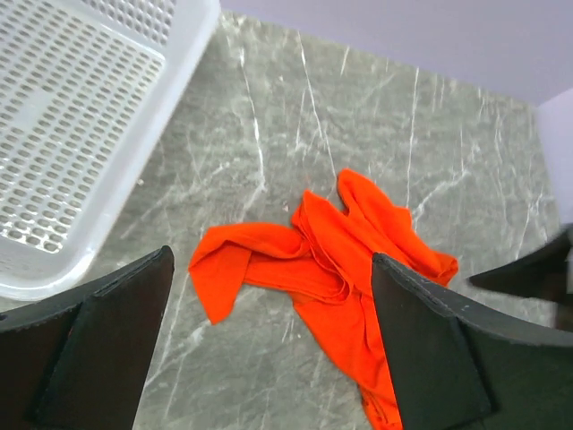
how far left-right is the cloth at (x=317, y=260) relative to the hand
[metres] Right 0.043 metres.
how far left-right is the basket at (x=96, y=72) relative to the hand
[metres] Left 0.216 metres.
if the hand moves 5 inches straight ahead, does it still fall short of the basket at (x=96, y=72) Yes.
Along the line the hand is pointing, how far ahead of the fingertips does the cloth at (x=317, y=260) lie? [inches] 6.0 inches.
